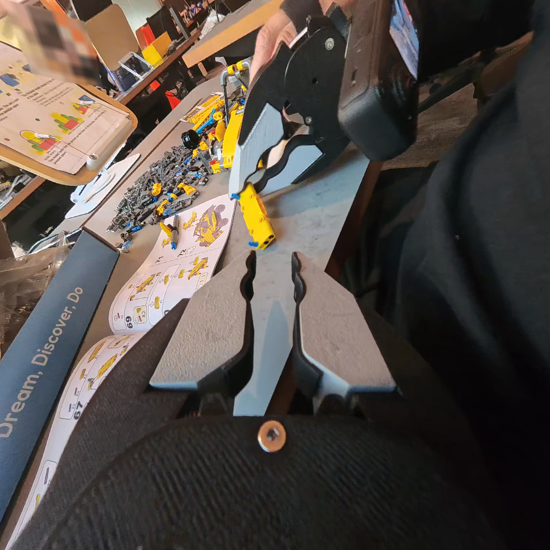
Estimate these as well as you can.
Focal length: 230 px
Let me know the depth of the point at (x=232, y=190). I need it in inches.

Around 9.4 inches.

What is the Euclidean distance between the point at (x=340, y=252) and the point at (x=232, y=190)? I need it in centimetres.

It's about 12.9 centimetres.

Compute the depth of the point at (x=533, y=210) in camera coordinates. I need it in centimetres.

Maybe 10.0 centimetres.

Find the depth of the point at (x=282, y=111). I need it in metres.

About 0.187 metres.

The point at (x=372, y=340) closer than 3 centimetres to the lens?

no

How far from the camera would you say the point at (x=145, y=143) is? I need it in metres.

It's about 0.677 metres away.

